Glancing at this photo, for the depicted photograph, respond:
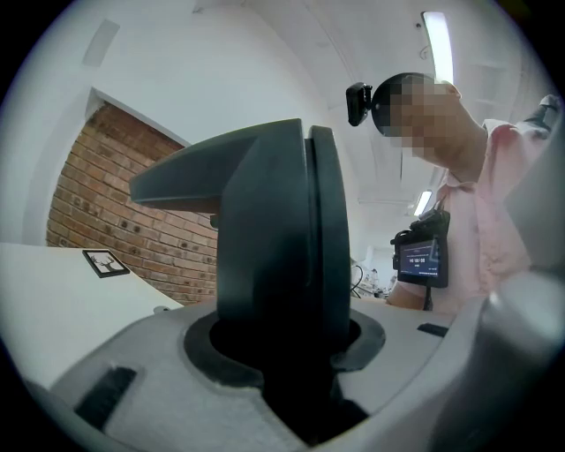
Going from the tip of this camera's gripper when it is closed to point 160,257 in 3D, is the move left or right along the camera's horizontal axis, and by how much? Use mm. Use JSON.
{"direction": "left", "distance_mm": 713}

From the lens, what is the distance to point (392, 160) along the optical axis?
1.901 metres

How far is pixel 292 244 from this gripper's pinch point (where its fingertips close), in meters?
0.063

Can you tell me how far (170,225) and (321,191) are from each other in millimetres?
872

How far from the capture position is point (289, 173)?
0.231 ft

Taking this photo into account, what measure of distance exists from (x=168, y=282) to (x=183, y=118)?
930 millimetres

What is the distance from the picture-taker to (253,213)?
7.0cm

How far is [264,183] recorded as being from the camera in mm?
72

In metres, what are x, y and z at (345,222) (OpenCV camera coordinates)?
(0.033, 0.000, 0.065)

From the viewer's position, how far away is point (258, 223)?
0.068 m

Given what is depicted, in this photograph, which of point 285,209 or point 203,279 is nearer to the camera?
point 285,209

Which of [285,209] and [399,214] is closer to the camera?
[285,209]

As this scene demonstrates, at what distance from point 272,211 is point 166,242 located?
2.860 ft

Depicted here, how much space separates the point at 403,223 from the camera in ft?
9.805

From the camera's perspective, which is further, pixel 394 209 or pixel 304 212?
pixel 394 209

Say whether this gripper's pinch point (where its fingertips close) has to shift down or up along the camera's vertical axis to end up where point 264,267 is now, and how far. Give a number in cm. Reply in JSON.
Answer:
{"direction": "up", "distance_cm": 3.1}

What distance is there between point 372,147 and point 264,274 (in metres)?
2.742

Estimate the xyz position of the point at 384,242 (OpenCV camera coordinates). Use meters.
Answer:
(3.524, 0.642, 3.905)

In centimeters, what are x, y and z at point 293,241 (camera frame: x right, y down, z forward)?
(0.6, 0.9, 6.5)

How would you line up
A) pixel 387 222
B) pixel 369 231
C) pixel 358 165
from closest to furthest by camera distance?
1. pixel 358 165
2. pixel 387 222
3. pixel 369 231

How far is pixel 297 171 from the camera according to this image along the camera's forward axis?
0.230 feet

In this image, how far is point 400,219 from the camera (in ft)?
9.925

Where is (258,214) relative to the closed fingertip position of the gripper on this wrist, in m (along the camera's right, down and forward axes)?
(-0.021, -0.058, -0.041)

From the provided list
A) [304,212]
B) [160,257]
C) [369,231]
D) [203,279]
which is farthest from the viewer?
[369,231]

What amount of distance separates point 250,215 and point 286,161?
0.121 feet

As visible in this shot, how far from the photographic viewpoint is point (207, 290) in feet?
2.687

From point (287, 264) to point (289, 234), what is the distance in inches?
0.58
